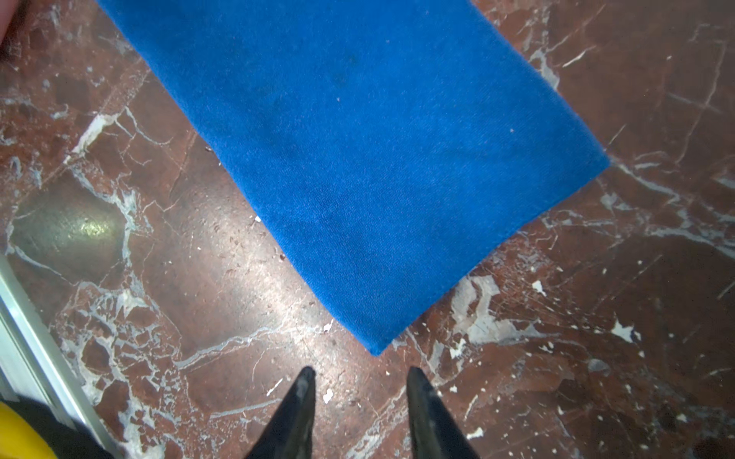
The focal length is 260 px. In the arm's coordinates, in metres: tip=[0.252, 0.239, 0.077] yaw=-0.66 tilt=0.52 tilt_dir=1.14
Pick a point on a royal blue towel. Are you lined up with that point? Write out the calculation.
Royal blue towel: pixel (394, 140)
Where the gripper would land: (369, 324)
Error right in the image ~ 0.016 m
Error up in the image ~ 0.103 m
Image right, in the arm's axes = (cos(yaw), sin(yaw)) = (cos(-0.66), sin(-0.66)) = (0.790, -0.613)
Image up, in the arm's axes = (-sin(yaw), cos(yaw)) = (0.613, 0.790)
Move = error right * image right + error up * image up = 0.016 * (0.790, -0.613) + 0.103 * (0.613, 0.790) = (0.076, 0.072) m
Goal = tip + move = (0.252, 0.239) + (0.076, 0.072) = (0.328, 0.311) m
Length of the move = sqrt(0.076**2 + 0.072**2) = 0.105 m
Lined up (within 0.02 m)? 0.105 >= 0.02, so no
